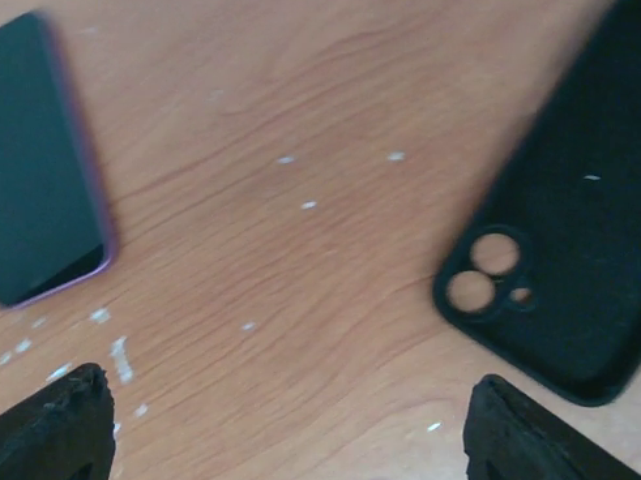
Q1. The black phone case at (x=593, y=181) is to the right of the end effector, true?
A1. Yes.

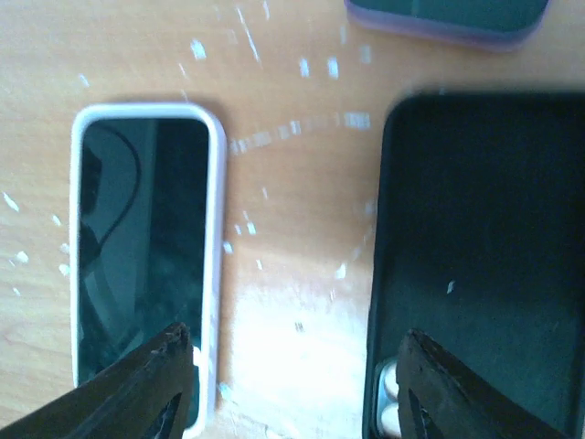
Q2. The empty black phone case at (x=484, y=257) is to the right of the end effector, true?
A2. Yes.

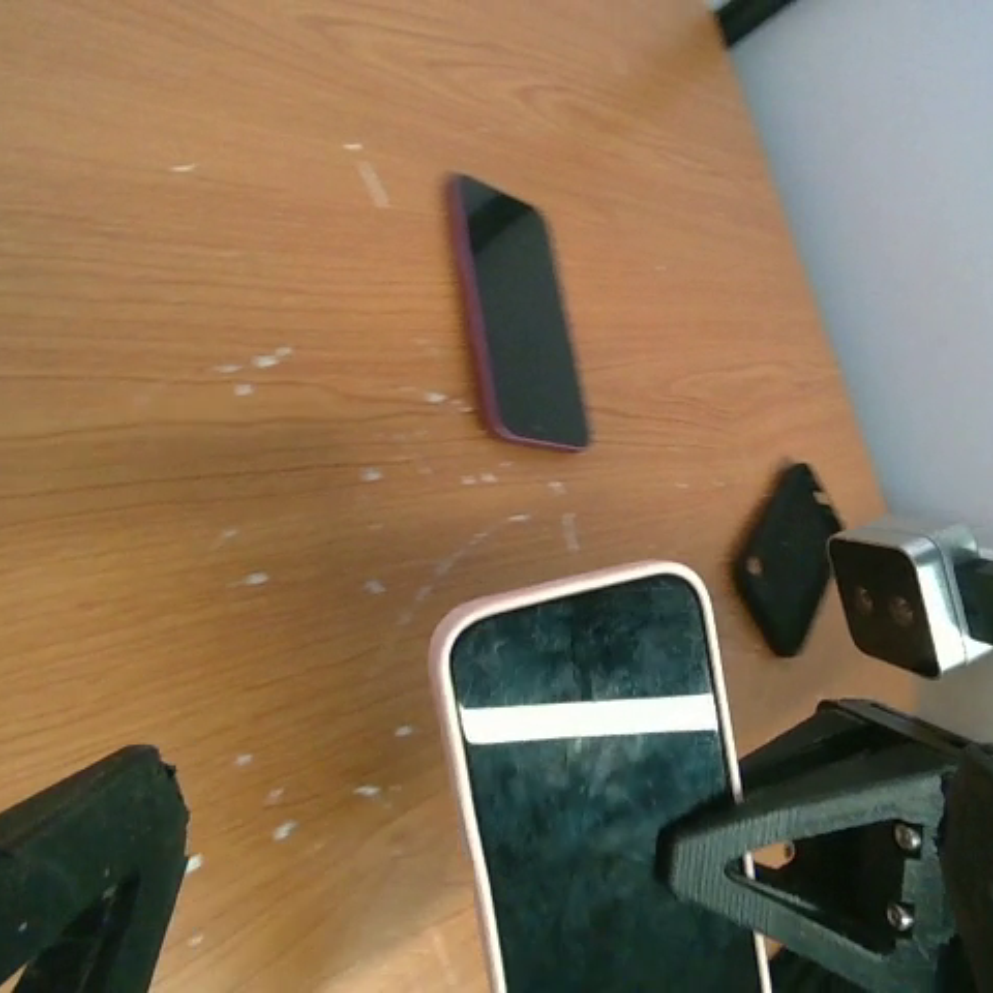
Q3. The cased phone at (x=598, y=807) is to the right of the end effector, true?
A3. Yes.

